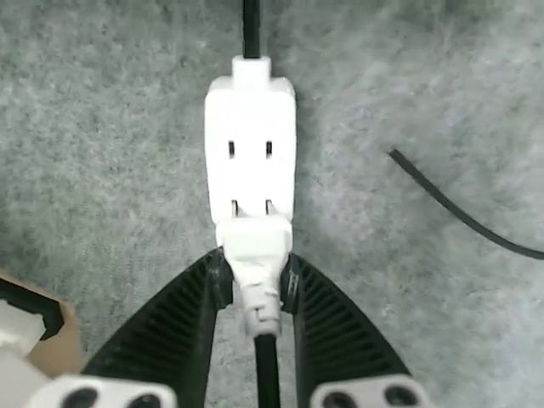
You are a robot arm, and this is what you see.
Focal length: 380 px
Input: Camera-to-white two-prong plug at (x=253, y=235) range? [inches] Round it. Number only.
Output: 5
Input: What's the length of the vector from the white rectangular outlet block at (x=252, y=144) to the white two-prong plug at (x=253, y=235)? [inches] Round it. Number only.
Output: 1
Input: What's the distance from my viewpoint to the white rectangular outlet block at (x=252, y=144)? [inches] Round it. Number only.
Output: 5
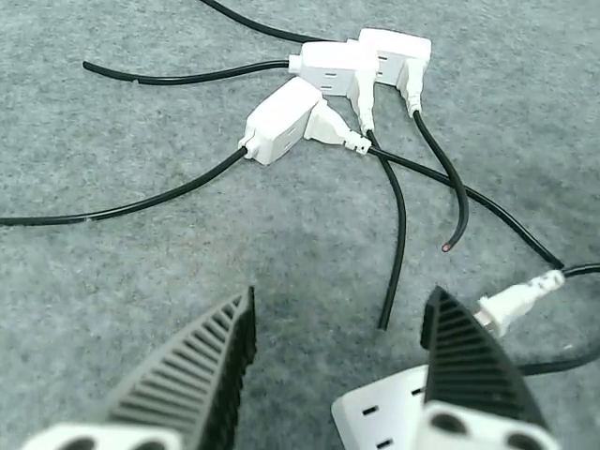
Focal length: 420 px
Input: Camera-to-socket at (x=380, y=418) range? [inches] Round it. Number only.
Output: 6
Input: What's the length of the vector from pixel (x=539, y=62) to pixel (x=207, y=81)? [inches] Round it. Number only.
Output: 11
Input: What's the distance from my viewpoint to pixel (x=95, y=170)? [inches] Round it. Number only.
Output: 9
